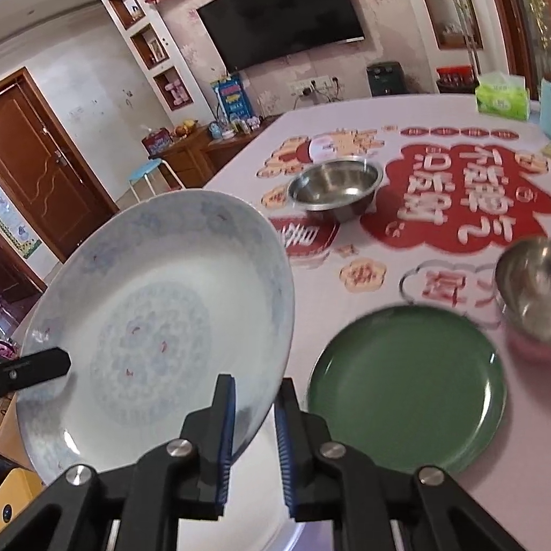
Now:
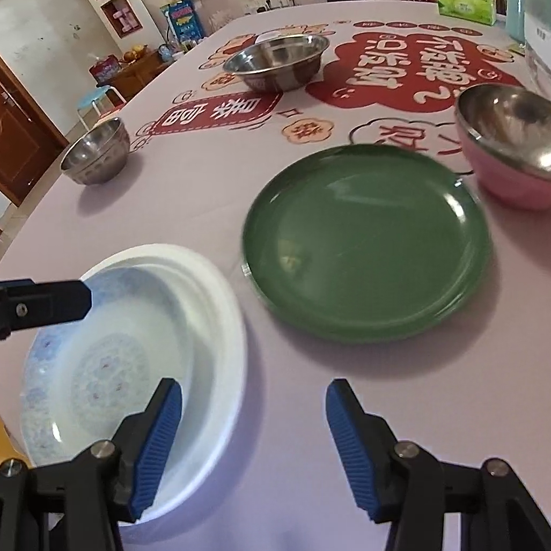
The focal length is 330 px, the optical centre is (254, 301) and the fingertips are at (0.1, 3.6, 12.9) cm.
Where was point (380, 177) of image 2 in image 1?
[423, 343]
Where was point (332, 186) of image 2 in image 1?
[383, 351]
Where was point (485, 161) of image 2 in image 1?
[510, 333]
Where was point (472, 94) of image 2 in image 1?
[508, 259]
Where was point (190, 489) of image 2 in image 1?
out of view
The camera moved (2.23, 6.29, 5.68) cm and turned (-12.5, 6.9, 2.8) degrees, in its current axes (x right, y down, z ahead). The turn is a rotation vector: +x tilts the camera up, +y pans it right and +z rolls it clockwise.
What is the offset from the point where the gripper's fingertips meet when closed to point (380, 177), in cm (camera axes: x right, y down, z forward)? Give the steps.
Match in image 1: (423, 343)
Lens distortion: too large to triangulate
Depth ≈ 23.4 cm
Right of the camera ≈ 10.0 cm
Down from the camera ≈ -9.8 cm
Offset = (right, down, depth) − fingertips = (10.0, -9.8, 23.4) − (0.1, 3.6, 12.9) = (9.9, -13.4, 10.5) cm
Between the fingers? no
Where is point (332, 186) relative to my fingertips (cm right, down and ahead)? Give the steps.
Match in image 1: (383, 351)
Lens distortion: too large to triangulate
Depth ≈ 24.8 cm
Right of the camera ≈ 6.3 cm
Down from the camera ≈ -9.2 cm
Offset = (right, down, depth) − fingertips = (6.3, -9.2, 24.8) − (0.1, 3.6, 12.9) = (6.2, -12.8, 11.9) cm
Between the fingers? no
